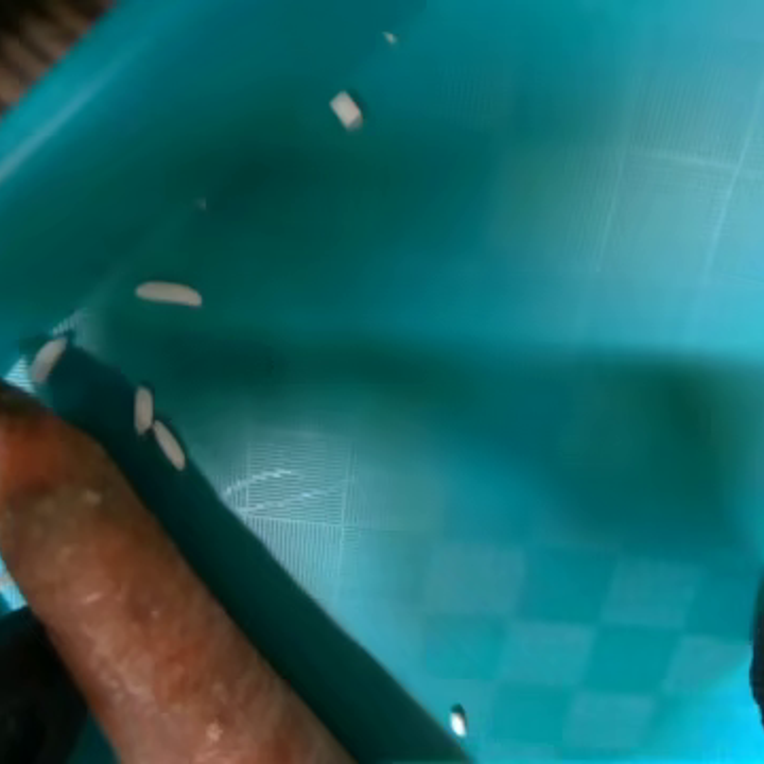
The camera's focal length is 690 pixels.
How do I reposition the tool tip sideways and up or down so it's aimed at the teal tray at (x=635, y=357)? A rough figure will do.
Approximately 0.03 metres right and 0.04 metres up.
